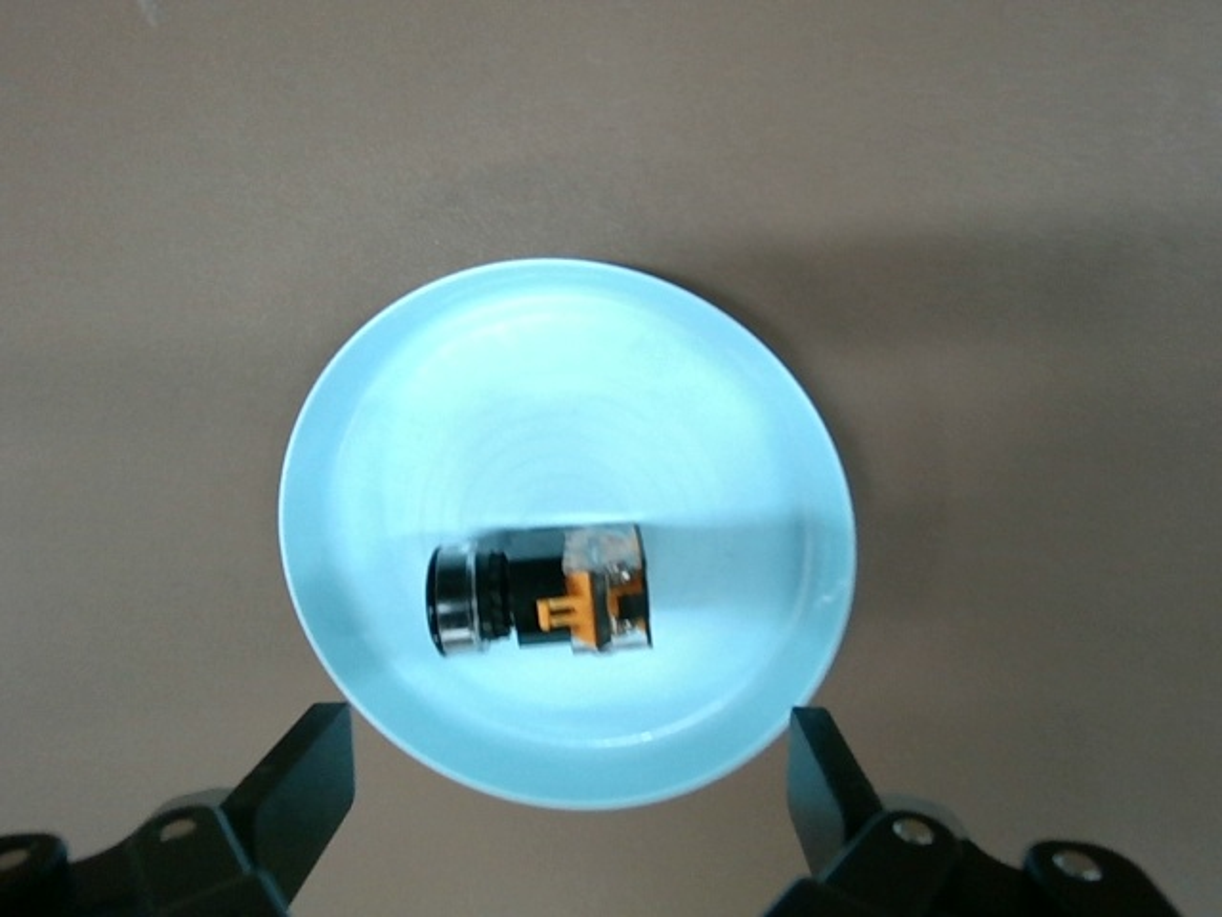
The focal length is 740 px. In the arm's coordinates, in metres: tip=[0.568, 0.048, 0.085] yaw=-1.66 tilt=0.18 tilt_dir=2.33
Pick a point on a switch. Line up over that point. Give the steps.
Switch: at (543, 593)
Where the gripper would land: (603, 640)
Gap right in the image ~ -0.018 m
Gap up in the image ~ 0.013 m
Image right, in the arm's axes = (cos(yaw), sin(yaw)) = (cos(-1.66), sin(-1.66)) = (-0.089, -0.996)
Image up, in the arm's axes = (-sin(yaw), cos(yaw)) = (0.996, -0.089)
Move = gap right * image right + gap up * image up = -0.018 * (-0.089, -0.996) + 0.013 * (0.996, -0.089) = (0.015, 0.017) m
Goal = tip + move = (0.568, 0.048) + (0.015, 0.017) = (0.583, 0.065) m
Length of the move = sqrt(0.015**2 + 0.017**2) = 0.023 m
Lined up already (within 0.02 m)? 0.023 >= 0.02, so no
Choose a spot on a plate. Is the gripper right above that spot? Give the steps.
Plate: at (575, 383)
Where the gripper would land: (603, 640)
Gap right in the image ~ -0.011 m
Gap up in the image ~ 0.071 m
Image right, in the arm's axes = (cos(yaw), sin(yaw)) = (cos(-1.66), sin(-1.66)) = (-0.089, -0.996)
Image up, in the arm's axes = (-sin(yaw), cos(yaw)) = (0.996, -0.089)
Move = gap right * image right + gap up * image up = -0.011 * (-0.089, -0.996) + 0.071 * (0.996, -0.089) = (0.072, 0.005) m
Goal = tip + move = (0.568, 0.048) + (0.072, 0.005) = (0.640, 0.053) m
Length of the move = sqrt(0.072**2 + 0.005**2) = 0.072 m
Lined up (within 0.02 m)? 0.072 >= 0.02, so no
